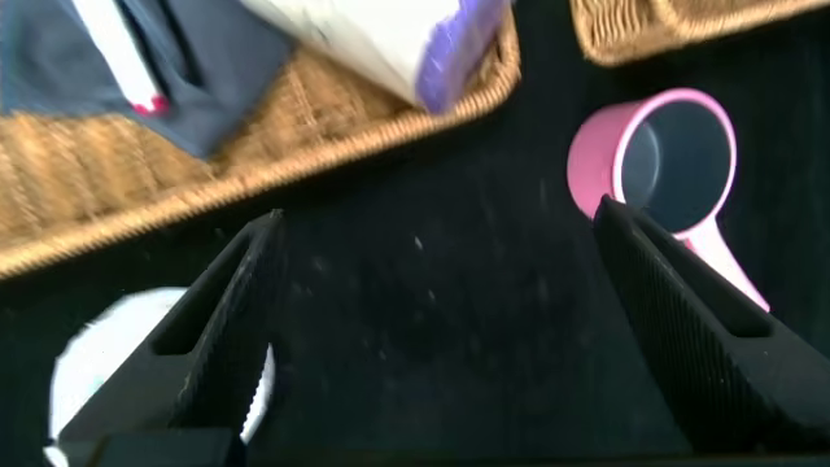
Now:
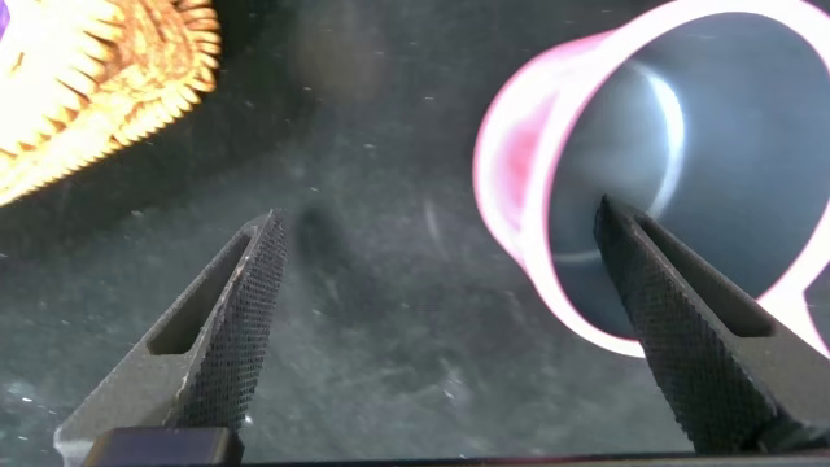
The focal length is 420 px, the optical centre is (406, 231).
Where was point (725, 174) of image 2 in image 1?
[682, 171]
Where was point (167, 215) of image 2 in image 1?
[426, 165]
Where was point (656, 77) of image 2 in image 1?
[651, 129]
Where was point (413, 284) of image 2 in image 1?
[533, 218]
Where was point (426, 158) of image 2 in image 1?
[547, 153]
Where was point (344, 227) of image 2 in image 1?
[506, 182]
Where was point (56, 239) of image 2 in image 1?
[372, 170]
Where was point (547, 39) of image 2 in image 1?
[604, 104]
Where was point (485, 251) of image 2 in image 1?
[569, 204]
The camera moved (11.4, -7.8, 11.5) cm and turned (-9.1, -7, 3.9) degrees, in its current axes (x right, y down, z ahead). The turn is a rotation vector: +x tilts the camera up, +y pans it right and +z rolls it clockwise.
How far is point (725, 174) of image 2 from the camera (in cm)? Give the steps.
In image 1: (682, 171)
Lens distortion: small
With the camera's turn undone = (682, 171) rotated by (9.1, 7, -3.9) degrees = (769, 68)
Disparity in y = 68 − 174 = -106 px
Pixels from centre = 68 − 231 = -163 px
Depth = (focal length × move down − pixels from centre × move ahead) / disparity = (420 × (-7.8) − (-163) × 11.5) / (-106) = (-3276 − (-1874.5)) / (-106) = -1401.5 / (-106) = 13.2 cm
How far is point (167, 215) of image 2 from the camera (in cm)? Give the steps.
In image 1: (426, 165)
Lens distortion: small
With the camera's turn undone = (426, 165) rotated by (9.1, 7, -3.9) degrees = (473, 90)
Disparity in x = 473 − 167 = 306 px
Pixels from centre = 473 − 406 = 67 px
Depth = (focal length × move right − pixels from centre × move ahead) / disparity = (420 × 11.4 − 67 × 11.5) / 306 = (4788 − 770.5) / 306 = 4017.5 / 306 = 13.1 cm
